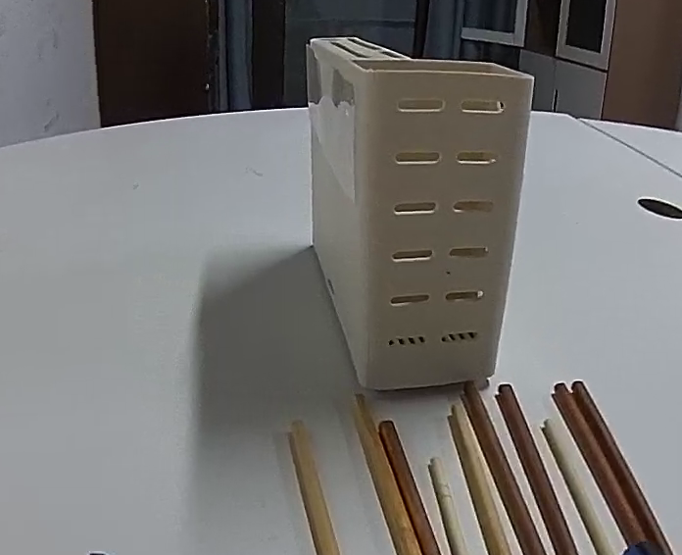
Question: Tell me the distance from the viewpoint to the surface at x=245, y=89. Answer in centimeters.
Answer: Maybe 310.4 centimetres.

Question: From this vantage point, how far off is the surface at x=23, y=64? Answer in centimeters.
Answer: Estimated at 138.0 centimetres.

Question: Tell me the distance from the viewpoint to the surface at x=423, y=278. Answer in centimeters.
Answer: That's 28.0 centimetres.

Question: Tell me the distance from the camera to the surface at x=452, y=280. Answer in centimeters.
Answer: Maybe 28.3 centimetres.

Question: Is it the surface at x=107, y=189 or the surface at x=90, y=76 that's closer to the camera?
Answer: Going with the surface at x=107, y=189.

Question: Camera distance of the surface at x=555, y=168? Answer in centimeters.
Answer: The camera is 70.9 centimetres from the surface at x=555, y=168.

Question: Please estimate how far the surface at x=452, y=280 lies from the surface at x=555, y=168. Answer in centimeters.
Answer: Approximately 49.6 centimetres.

